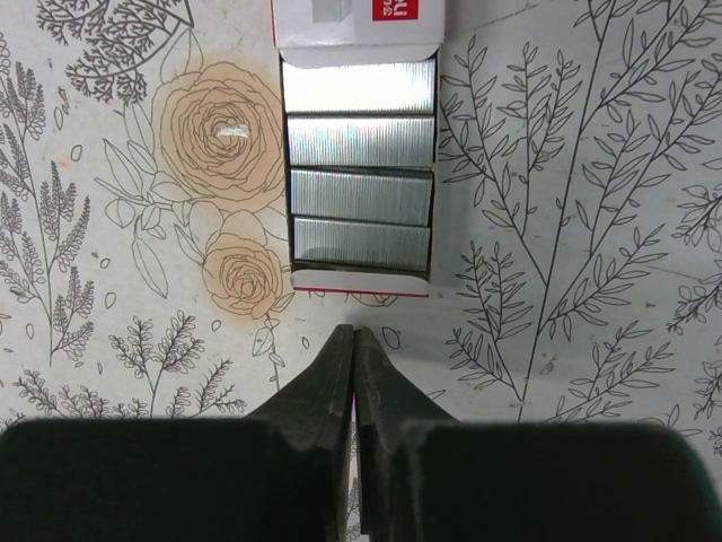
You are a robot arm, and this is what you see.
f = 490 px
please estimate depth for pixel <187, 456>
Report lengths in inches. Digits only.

1.3

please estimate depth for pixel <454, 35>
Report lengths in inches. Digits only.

4.6

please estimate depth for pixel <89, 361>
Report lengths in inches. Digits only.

6.7

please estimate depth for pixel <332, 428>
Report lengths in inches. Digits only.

2.9

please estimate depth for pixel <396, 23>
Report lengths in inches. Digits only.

4.2

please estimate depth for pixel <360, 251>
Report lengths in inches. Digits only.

5.1

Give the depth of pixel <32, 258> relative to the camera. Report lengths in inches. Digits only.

6.2

